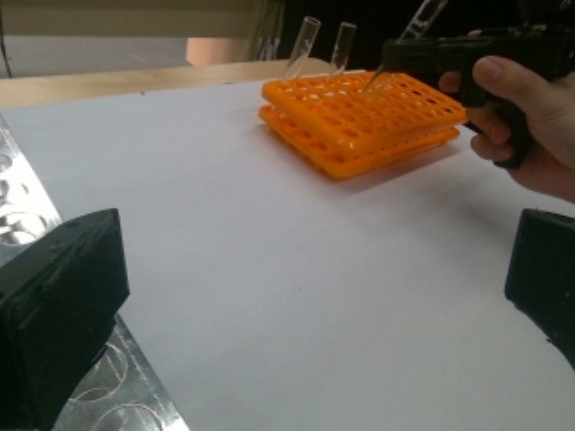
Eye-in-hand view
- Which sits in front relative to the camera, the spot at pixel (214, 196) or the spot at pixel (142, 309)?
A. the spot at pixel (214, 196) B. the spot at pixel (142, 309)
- B.
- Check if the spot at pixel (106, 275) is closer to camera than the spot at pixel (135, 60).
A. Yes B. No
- A.
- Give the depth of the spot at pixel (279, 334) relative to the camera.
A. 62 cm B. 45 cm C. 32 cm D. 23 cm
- D.
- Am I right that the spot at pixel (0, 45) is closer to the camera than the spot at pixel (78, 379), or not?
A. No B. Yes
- A.
